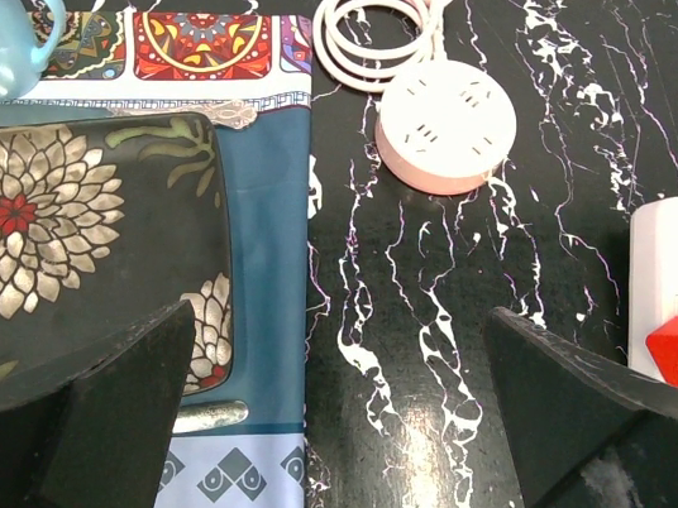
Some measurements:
The black marbled table @ (549, 94) appears at a camera distance of 15.8 inches.
Out of point (215, 70) and the dark flowered plate @ (56, 258), closest to the camera is the dark flowered plate @ (56, 258).
The blue patterned cloth @ (268, 359) is at a depth of 12.3 inches.
Looking at point (411, 76) and point (410, 494), the camera sits closer to point (410, 494).
The round pink socket @ (445, 125) sits 13.8 inches from the camera.
